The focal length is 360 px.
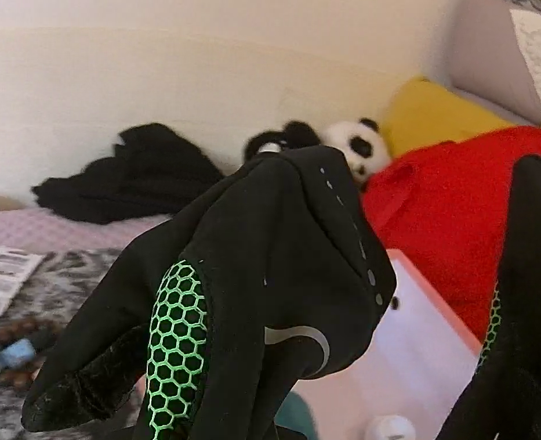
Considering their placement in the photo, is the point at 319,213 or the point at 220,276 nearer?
the point at 220,276

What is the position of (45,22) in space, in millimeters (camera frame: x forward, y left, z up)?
(531, 380, 379)

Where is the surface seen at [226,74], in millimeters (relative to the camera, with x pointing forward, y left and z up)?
(745, 81, 306)

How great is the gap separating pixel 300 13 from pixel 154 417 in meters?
0.832

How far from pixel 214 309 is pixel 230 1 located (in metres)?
0.741

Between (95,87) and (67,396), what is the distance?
26.81 inches

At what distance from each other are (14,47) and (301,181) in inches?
26.99

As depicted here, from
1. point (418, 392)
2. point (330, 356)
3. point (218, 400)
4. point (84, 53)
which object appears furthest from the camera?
point (84, 53)

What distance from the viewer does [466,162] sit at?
24.17 inches

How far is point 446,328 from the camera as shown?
42.9 centimetres

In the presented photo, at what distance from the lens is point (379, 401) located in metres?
0.445

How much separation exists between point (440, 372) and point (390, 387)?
3.05 inches

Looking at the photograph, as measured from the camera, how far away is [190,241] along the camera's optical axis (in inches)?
4.11

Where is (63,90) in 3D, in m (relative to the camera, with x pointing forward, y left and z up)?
(0.611, 0.376, 0.261)

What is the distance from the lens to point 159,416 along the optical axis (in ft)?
0.259

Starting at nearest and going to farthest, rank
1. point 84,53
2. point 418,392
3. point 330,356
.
point 330,356
point 418,392
point 84,53

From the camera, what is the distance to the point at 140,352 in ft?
0.340

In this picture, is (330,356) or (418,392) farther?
(418,392)

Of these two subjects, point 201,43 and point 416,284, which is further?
point 201,43

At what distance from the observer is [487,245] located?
550mm

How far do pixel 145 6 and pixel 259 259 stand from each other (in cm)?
68.7

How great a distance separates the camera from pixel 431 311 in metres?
0.453

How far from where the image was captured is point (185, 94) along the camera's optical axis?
2.397ft
